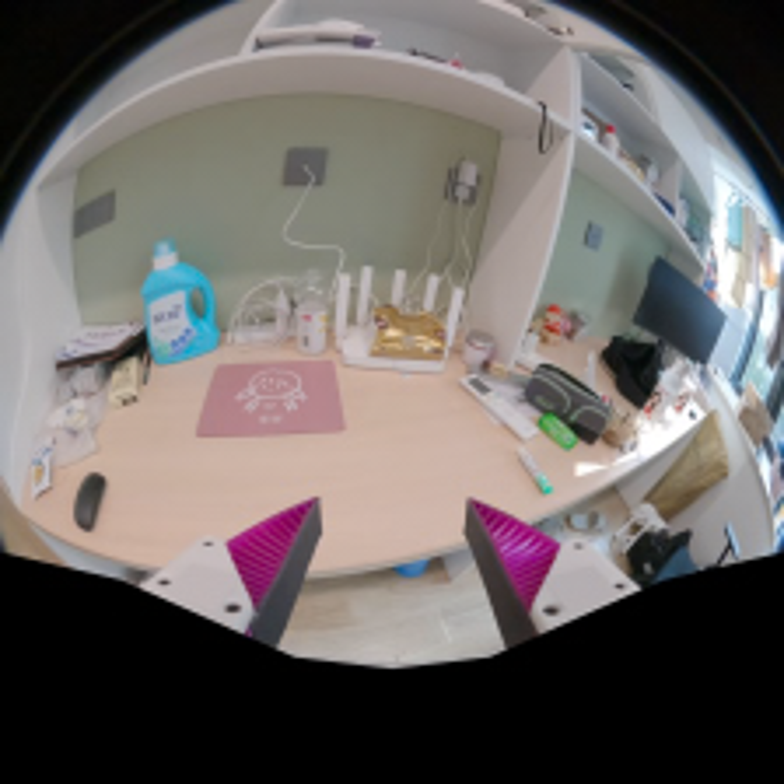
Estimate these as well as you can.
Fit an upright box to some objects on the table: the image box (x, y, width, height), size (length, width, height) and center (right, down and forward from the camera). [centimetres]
- white and green tube: [518, 448, 35, 46], [9.5, 2.2, 1.9], [23.8, 13.6, 46.7] cm

